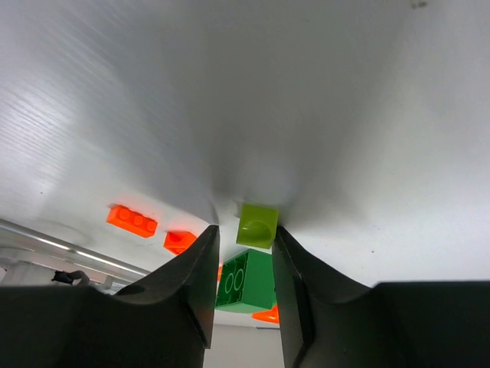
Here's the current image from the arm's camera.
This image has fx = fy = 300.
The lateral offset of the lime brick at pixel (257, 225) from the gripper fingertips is 6 millimetres to the right.
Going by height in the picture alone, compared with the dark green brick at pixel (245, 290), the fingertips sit higher.
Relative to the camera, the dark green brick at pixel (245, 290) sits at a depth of 168 millimetres.
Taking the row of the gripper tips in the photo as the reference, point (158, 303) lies below it.
